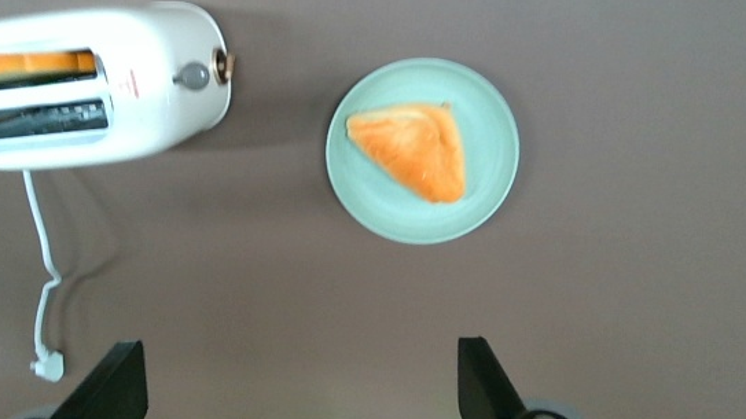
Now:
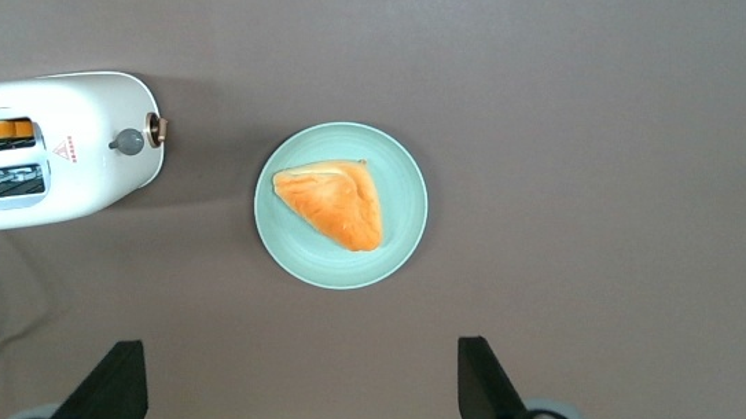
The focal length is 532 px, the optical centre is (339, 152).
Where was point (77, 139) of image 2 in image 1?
[139, 73]
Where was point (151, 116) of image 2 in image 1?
[218, 51]
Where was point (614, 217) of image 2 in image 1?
[741, 176]
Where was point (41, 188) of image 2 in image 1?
[105, 125]
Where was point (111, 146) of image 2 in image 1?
[175, 81]
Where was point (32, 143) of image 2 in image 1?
[94, 76]
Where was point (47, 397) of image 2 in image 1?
[119, 334]
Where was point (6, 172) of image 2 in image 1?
[72, 109]
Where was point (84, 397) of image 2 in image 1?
on the gripper
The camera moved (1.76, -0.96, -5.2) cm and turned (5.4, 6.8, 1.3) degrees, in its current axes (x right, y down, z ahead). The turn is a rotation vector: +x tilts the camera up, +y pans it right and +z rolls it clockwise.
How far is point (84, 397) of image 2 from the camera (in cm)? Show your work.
Match in image 1: it moves with the camera, so can't triangulate
Depth ≈ 10.8 cm
